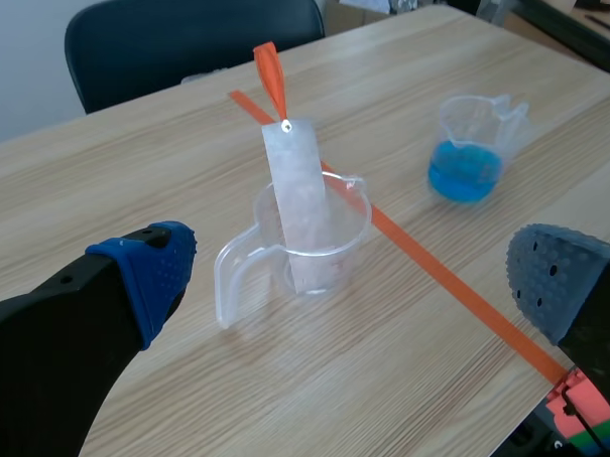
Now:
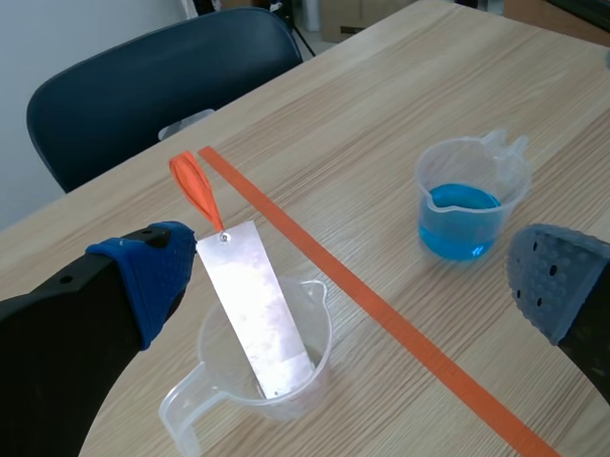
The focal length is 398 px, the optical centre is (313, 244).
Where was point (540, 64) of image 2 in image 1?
[533, 69]
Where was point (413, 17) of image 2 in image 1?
[426, 17]
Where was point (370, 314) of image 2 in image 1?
[384, 233]
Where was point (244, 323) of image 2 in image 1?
[288, 207]
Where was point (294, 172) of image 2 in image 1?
[318, 121]
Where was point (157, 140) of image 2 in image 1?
[179, 83]
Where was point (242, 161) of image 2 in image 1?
[270, 106]
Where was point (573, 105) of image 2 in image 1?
[558, 103]
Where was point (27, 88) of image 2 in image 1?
[35, 29]
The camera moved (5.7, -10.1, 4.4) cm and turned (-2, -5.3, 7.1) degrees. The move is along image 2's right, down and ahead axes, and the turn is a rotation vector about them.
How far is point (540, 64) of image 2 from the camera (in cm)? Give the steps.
In image 1: (533, 69)
Lens distortion: small
Corrected for the turn = (533, 69) rotated by (2, 5.3, -7.1) degrees = (562, 11)
Shift in y = 11 − 64 = -53 px
Pixels from centre = 11 − 244 = -233 px
Depth = (focal length × move down − pixels from centre × move ahead) / shift = (398 × (-10.1) − (-233) × 4.4) / (-53) = (-4019.8 − (-1025.2)) / (-53) = -2994.6 / (-53) = 56.5 cm
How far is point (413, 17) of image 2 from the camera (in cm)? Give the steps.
In image 1: (426, 17)
Lens distortion: small
Corrected for the turn = (426, 17) rotated by (2, 5.3, -7.1) degrees = (438, -24)
Shift in y = -24 − 17 = -41 px
Pixels from centre = -24 − 244 = -268 px
Depth = (focal length × move down − pixels from centre × move ahead) / shift = (398 × (-10.1) − (-268) × 4.4) / (-41) = (-4019.8 − (-1179.2)) / (-41) = -2840.6 / (-41) = 69.3 cm
